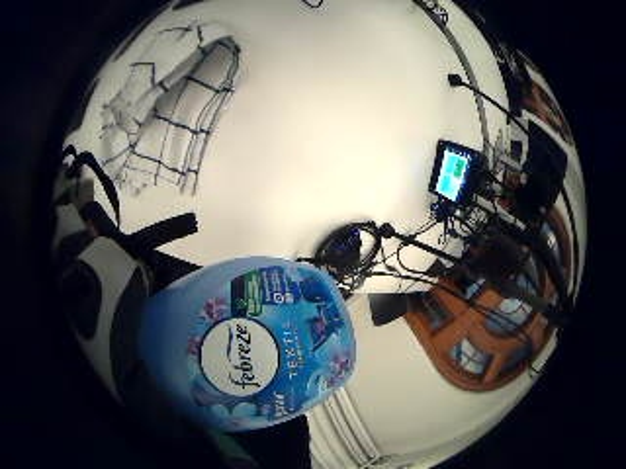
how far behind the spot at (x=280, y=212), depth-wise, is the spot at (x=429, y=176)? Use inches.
The spot at (x=429, y=176) sits deeper in the scene than the spot at (x=280, y=212), by 1.5 in.
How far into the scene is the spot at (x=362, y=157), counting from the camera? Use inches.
The spot at (x=362, y=157) lies at roughly 8.2 in from the camera.
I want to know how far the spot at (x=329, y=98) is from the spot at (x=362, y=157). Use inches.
Going straight from the spot at (x=329, y=98) to the spot at (x=362, y=157) covers 3.9 in.
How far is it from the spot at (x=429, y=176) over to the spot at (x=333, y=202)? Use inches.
A string stretched from the spot at (x=429, y=176) to the spot at (x=333, y=202) would measure 8.9 in.
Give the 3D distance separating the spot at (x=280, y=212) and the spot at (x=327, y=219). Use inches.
Going straight from the spot at (x=280, y=212) to the spot at (x=327, y=219) covers 3.1 in.
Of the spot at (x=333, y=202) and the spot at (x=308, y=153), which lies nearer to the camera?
Of the spot at (x=333, y=202) and the spot at (x=308, y=153), the lower depth value goes to the spot at (x=308, y=153).
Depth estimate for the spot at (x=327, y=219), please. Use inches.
Measured from the camera, the spot at (x=327, y=219) is 9.9 in away.
